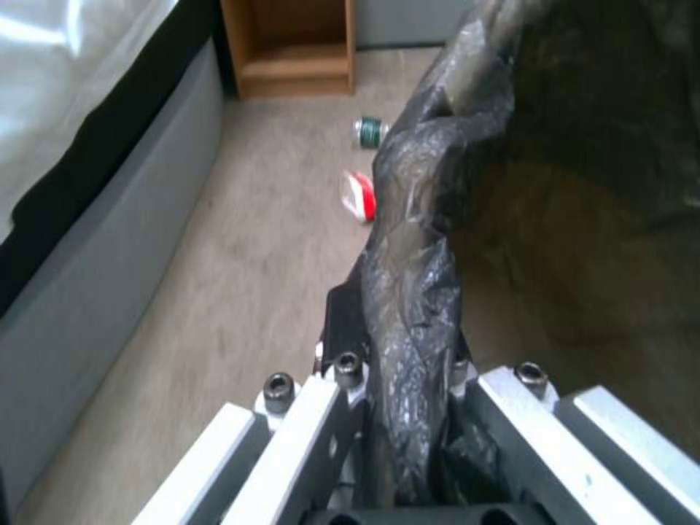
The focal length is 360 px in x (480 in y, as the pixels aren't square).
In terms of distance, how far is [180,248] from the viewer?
89.1 cm

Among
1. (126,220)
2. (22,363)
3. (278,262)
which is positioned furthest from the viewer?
(278,262)

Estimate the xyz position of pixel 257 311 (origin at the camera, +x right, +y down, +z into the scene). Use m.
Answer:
(-0.195, 0.072, 0.775)

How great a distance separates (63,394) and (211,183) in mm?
561

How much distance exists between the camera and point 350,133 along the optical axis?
44.78 inches

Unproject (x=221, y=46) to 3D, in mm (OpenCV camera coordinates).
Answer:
(-442, -573, 1246)

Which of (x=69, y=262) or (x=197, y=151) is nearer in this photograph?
(x=69, y=262)

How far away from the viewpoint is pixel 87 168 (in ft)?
2.017

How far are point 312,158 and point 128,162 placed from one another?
1.620ft

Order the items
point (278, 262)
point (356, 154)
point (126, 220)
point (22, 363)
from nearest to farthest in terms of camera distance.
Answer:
1. point (22, 363)
2. point (126, 220)
3. point (278, 262)
4. point (356, 154)

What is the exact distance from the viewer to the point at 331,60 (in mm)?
1306

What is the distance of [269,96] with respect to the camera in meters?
1.303

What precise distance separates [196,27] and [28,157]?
605 mm

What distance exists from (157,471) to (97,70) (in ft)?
1.621

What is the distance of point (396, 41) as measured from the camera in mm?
1473

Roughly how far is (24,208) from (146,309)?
0.318 m

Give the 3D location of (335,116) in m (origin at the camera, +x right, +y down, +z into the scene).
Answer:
(-0.047, -0.375, 1.201)

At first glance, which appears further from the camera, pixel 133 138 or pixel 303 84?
pixel 303 84

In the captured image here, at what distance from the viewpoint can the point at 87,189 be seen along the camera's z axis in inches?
24.36

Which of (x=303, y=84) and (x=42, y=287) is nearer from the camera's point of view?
(x=42, y=287)

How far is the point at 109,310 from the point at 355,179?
559mm

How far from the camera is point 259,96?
130.6cm

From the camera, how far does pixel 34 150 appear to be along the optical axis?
0.483 meters
